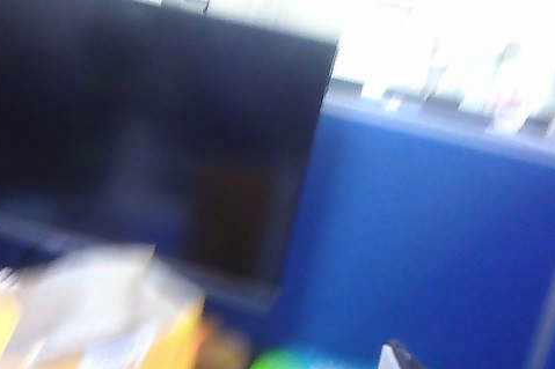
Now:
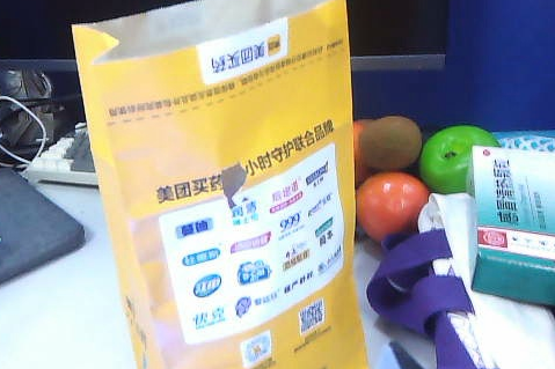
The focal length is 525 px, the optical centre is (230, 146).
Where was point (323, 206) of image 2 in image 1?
out of view
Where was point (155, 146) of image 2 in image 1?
out of view
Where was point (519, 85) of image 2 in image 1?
[331, 320]
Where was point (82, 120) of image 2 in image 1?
out of view
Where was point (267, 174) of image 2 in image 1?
out of view
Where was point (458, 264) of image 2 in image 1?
out of view
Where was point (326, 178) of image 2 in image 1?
out of view
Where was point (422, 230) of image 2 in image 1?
out of view
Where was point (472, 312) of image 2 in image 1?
out of view
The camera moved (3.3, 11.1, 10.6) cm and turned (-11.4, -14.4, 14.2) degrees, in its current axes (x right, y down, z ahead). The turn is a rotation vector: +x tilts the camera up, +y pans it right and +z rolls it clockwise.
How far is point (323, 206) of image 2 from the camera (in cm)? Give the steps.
Match in image 1: out of view, so can't triangulate
Depth by eye ~ 30.9 cm
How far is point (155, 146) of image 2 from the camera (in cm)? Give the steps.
Match in image 1: out of view, so can't triangulate
Depth by eye ~ 23.8 cm
